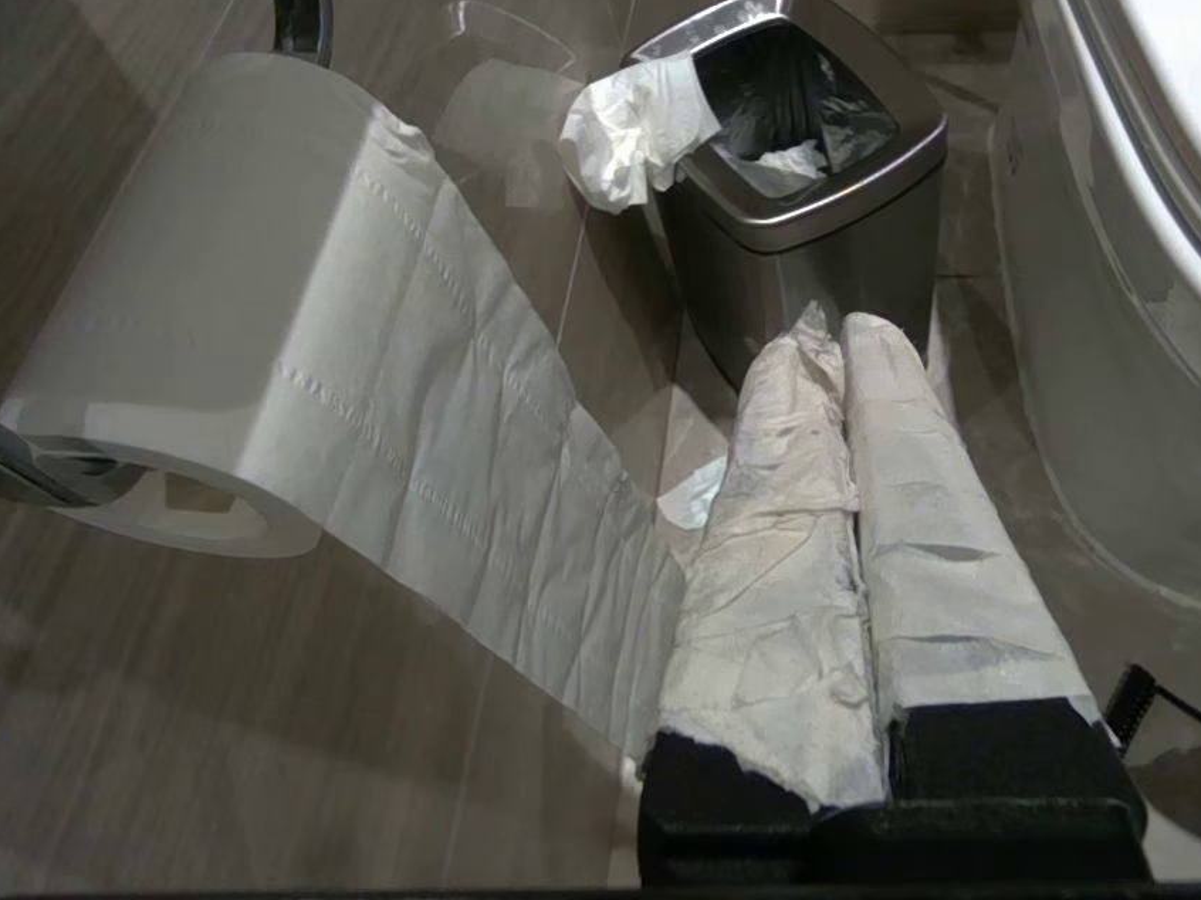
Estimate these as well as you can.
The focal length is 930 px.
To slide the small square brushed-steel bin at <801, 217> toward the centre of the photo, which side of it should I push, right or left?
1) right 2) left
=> 1)
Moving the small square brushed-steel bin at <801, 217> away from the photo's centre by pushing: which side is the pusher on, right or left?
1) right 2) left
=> 2)
